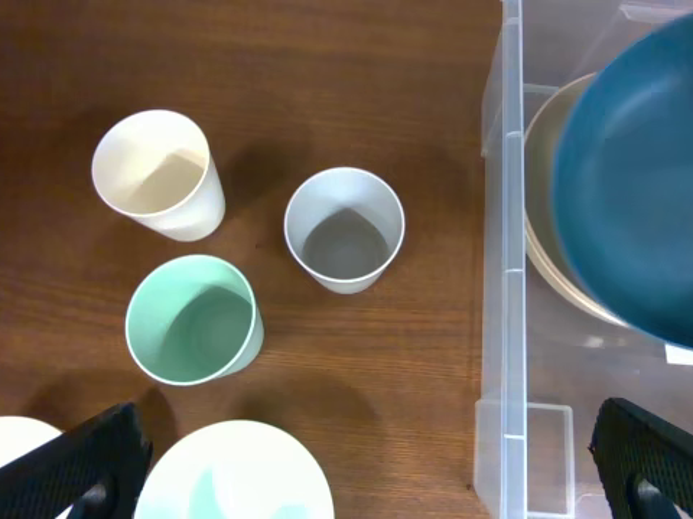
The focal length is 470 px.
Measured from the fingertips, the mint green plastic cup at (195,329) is 290 millimeters away.
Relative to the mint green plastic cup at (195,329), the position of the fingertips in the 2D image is lower.
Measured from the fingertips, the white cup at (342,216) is 279 millimeters away.
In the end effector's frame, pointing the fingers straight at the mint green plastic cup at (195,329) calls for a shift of 135 millimeters left and 129 millimeters down.
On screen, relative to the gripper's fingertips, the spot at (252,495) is lower.
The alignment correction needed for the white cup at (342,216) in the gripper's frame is 26 millimeters left and 58 millimeters down.
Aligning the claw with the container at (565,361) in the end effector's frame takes 146 millimeters right and 156 millimeters down.
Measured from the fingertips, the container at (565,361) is 306 millimeters away.
